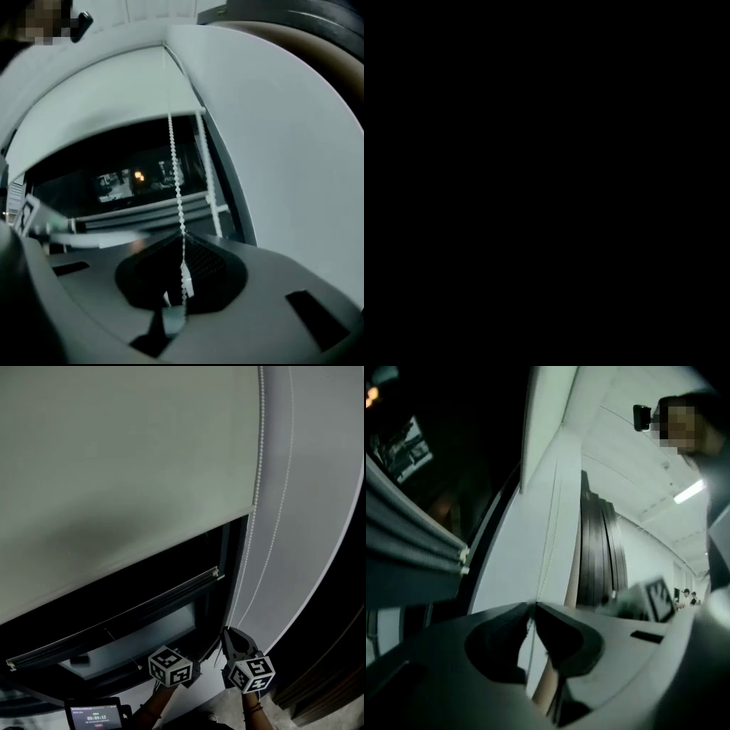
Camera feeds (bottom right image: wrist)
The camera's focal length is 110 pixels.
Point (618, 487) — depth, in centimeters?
It's 165.7cm away.

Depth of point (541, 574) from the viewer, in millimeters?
Around 295mm.

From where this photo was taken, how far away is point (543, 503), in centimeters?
Close to 36.7cm.

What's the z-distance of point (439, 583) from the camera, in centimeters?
13.9cm from the camera.

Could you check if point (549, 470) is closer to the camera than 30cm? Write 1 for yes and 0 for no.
0

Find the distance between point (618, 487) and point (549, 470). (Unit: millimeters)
1914mm or so.

